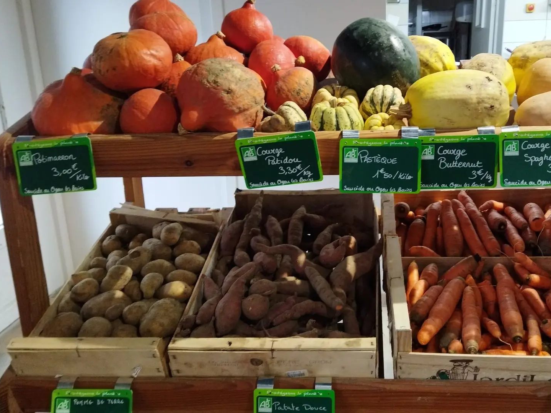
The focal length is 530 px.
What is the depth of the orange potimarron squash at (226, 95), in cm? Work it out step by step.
Edges: (176, 95), (264, 95)
Physical size ≈ 16.6 cm
Size in pixels = 264 − 176 = 88 px
Distance from the camera = focal length × physical size / size in pixels = 530 × 16.6 / 88 = 100.0 cm
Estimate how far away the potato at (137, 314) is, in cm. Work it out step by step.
Edges: (123, 321), (154, 300)
Physical size ≈ 8.5 cm
Size in pixels = √((154 − 123)² + (321 − 300)²) = 37 px
Distance from the camera = focal length × physical size / size in pixels = 530 × 8.5 / 37 = 121.8 cm
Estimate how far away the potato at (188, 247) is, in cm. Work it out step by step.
Edges: (172, 250), (200, 247)
Physical size ≈ 7.7 cm
Size in pixels = √((200 − 172)² + (250 − 247)²) = 28 px
Distance from the camera = focal length × physical size / size in pixels = 530 × 7.7 / 28 = 145.8 cm
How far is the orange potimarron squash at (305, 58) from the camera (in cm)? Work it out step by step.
Edges: (285, 39), (330, 70)
Physical size ≈ 13.7 cm
Size in pixels = √((330 − 285)² + (70 − 39)²) = 55 px
Distance from the camera = focal length × physical size / size in pixels = 530 × 13.7 / 55 = 132.0 cm
